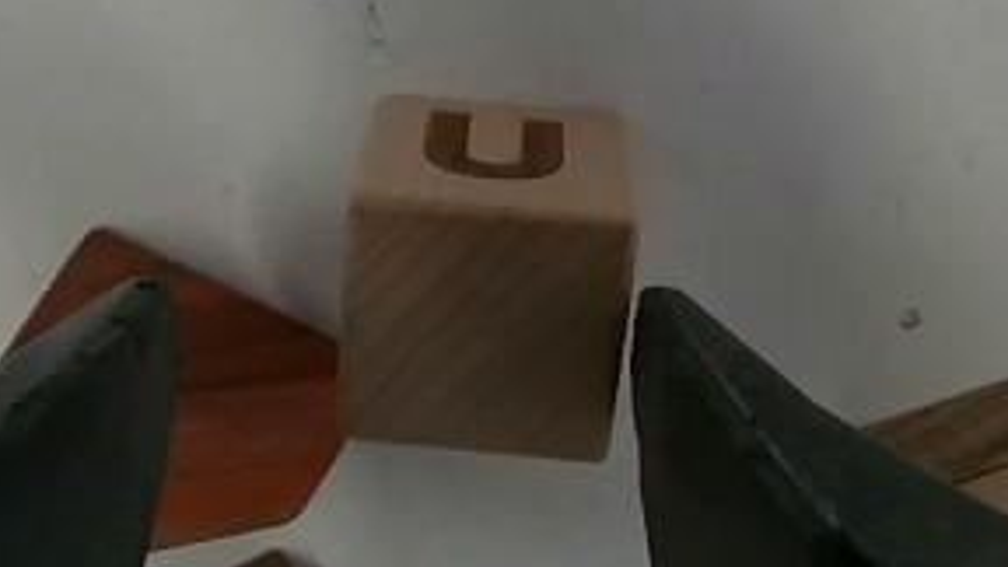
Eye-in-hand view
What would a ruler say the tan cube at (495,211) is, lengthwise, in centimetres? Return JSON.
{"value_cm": 4.0}
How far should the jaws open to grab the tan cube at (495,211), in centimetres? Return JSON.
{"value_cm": 2.8}
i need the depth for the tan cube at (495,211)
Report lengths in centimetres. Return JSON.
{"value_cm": 13.5}
